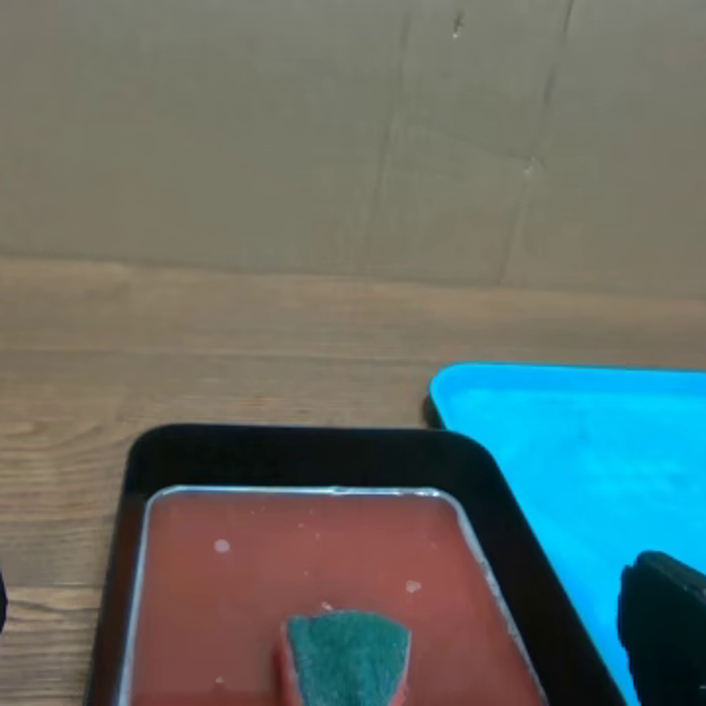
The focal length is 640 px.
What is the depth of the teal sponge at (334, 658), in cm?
24.8
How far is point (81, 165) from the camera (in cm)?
54.8
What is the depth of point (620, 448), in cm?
42.7
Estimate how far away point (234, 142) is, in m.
0.556
